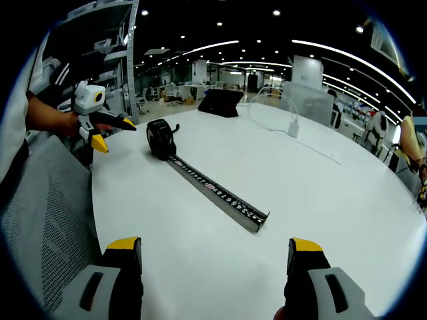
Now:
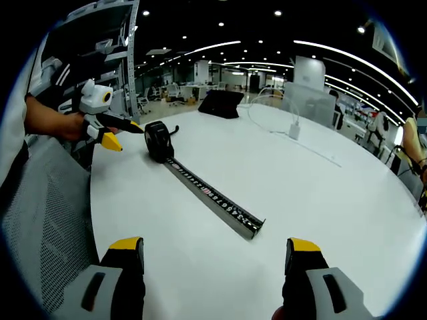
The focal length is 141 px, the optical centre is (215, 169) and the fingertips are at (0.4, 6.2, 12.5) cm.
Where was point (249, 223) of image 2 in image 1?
[254, 216]
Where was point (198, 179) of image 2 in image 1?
[201, 175]
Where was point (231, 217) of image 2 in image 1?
[236, 211]
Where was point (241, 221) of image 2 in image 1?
[246, 214]
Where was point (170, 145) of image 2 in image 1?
[172, 143]
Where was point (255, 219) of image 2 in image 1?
[259, 213]
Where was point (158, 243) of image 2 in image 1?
[157, 241]
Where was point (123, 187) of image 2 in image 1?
[124, 184]
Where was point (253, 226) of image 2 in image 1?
[258, 219]
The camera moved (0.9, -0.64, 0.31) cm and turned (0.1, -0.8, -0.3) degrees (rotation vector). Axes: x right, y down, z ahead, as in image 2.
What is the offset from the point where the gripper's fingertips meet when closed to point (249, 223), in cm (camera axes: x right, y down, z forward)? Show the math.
Same point in image 1: (254, 216)
Lens distortion: small
Corrected for the turn = (254, 216) rotated by (-0.1, 0.8, 0.3) degrees = (256, 217)
Parallax in x = 256 - 249 = 7 px, too small to triangulate
Estimated depth ~ 16.9 cm
Right of the camera ~ 4.4 cm
Down from the camera ~ 6.9 cm
Offset = (right, down, depth) - fingertips = (4.4, 6.9, 16.9) - (0.4, 6.2, 12.5) = (4.0, 0.7, 4.4) cm
Is that point where the fingertips would close? no
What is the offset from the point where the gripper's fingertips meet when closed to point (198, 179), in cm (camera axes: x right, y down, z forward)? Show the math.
Same point in image 1: (201, 175)
Lens distortion: small
Corrected for the turn = (201, 175) rotated by (-0.1, 0.8, 0.3) degrees = (203, 175)
Parallax in x = 203 - 198 = 5 px, too small to triangulate
Estimated depth ~ 24.3 cm
Right of the camera = (x - centre x) * depth / focal length = (198 - 215) * 24.3 / 141 = -2.9 cm
Down from the camera = (y - centre y) * depth / focal length = (179 - 169) * 24.3 / 141 = 1.7 cm
Offset = (right, down, depth) - fingertips = (-2.9, 1.7, 24.3) - (0.4, 6.2, 12.5) = (-3.3, -4.5, 11.8) cm
Is that point where the fingertips would close? no
